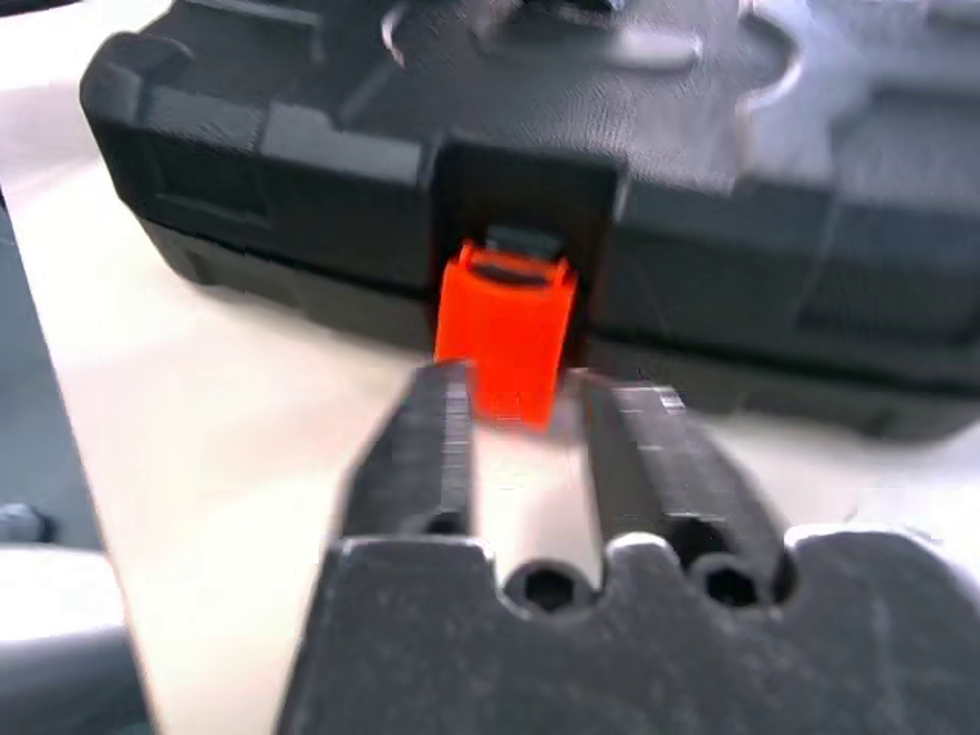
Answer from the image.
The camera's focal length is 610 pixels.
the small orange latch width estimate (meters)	0.03
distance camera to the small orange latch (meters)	0.13
